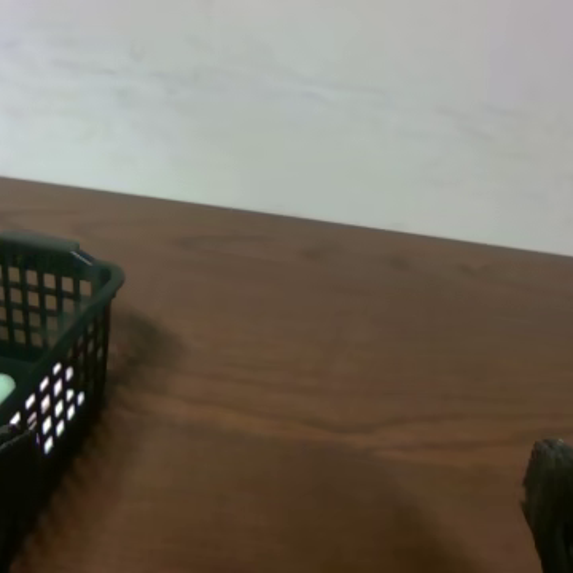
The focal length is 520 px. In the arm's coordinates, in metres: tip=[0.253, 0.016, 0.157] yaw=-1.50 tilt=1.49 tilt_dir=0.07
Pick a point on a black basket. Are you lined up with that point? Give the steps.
Black basket: pixel (13, 303)
Going straight down, the gripper lands: below the picture
Gap right in the picture ≈ -0.167 m
Gap up in the picture ≈ 0.216 m
Picture right, in the arm's axes = (cos(yaw), sin(yaw)) = (cos(-1.50), sin(-1.50)) = (0.071, -0.997)
Picture up, in the arm's axes = (-sin(yaw), cos(yaw)) = (0.997, 0.071)
Move = gap right × picture right + gap up × picture up = -0.167 × (0.071, -0.997) + 0.216 × (0.997, 0.071) = (0.203, 0.182) m
Goal = tip + move = (0.253, 0.016) + (0.203, 0.182) = (0.456, 0.198) m
Length of the move = √(0.203² + 0.182²) = 0.273 m
Lined up (within 0.02 m)? 0.273 ≥ 0.02, so no
